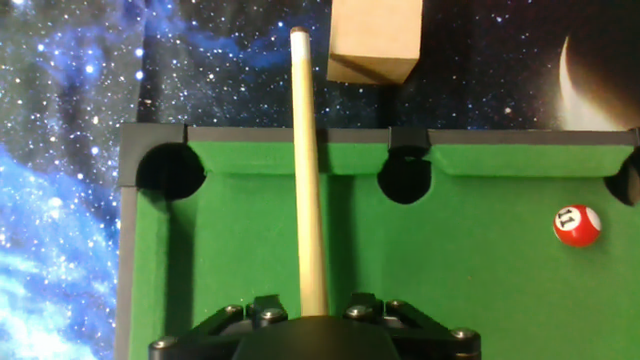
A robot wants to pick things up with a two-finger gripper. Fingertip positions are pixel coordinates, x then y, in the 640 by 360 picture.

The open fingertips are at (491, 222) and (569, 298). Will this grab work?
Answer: No

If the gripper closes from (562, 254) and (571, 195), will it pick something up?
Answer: Yes

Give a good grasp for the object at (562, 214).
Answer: [[566, 262], [567, 188]]

